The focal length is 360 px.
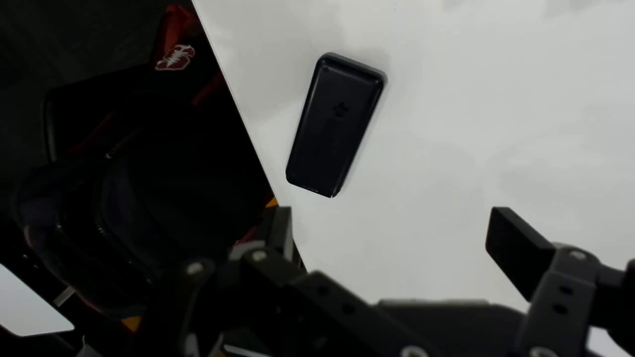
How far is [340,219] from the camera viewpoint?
0.589m

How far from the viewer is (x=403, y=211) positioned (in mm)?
553

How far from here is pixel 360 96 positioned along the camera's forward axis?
1.448 feet

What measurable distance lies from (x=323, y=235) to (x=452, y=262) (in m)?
0.215

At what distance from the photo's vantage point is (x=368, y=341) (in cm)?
7.2

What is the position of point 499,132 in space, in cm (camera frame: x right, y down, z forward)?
(22.1, -5.9, 44.9)

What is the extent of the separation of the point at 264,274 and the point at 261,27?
1.289ft

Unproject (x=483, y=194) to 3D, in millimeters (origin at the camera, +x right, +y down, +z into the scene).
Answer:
(227, 19, 505)

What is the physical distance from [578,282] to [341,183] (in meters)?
0.439

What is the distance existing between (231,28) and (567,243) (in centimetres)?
54.5

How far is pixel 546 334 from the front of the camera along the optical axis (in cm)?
7.3

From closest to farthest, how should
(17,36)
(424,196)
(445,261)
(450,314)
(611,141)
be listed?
(450,314), (611,141), (424,196), (445,261), (17,36)

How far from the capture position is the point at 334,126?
1.553 feet

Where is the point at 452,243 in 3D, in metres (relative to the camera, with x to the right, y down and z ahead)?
(0.206, 0.100, 0.570)

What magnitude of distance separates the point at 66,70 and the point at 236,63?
129.8 centimetres

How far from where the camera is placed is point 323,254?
0.648 m

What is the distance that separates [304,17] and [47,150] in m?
0.397

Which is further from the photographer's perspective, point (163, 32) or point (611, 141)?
point (163, 32)

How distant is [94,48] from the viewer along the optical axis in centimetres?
131.8

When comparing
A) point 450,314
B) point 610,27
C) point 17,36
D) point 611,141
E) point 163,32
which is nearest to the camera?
point 450,314

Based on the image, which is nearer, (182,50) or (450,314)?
(450,314)

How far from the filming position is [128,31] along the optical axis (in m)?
1.257

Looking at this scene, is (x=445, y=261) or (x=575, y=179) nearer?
(x=575, y=179)
